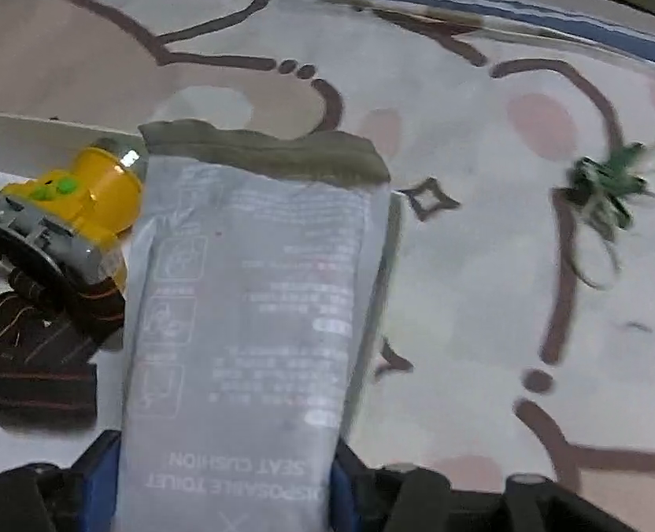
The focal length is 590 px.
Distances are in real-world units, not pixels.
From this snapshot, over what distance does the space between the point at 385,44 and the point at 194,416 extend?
1.079 ft

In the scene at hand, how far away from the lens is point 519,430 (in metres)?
0.249

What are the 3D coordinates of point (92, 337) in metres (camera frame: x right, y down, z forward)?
(-0.108, 0.033, 0.255)

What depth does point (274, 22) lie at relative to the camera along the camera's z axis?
40.6cm

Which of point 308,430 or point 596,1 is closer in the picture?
point 308,430

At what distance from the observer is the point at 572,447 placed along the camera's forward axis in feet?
0.796

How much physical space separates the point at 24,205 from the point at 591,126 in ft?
1.078

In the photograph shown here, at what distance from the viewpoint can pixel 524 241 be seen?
1.007 ft

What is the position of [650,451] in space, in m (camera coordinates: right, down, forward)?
(0.157, 0.083, 0.239)

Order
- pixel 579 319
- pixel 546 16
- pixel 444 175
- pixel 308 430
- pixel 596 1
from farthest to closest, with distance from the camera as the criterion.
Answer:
pixel 596 1, pixel 546 16, pixel 444 175, pixel 579 319, pixel 308 430

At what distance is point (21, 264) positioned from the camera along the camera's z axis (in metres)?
0.252

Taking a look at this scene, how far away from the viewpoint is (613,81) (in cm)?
35.1

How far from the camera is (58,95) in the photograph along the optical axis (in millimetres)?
374

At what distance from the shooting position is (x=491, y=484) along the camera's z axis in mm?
235

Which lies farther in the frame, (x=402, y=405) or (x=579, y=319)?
(x=579, y=319)

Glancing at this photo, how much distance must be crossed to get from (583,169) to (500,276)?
8.6cm

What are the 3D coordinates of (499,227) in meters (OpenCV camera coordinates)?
(0.095, -0.021, 0.313)

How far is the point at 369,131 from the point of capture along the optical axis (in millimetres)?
353

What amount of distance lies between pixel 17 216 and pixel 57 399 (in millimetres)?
90

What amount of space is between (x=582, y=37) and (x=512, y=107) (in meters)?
0.090

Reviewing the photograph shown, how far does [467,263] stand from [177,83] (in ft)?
0.748

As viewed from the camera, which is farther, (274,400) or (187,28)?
(187,28)

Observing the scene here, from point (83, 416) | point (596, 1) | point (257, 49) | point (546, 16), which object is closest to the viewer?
point (83, 416)
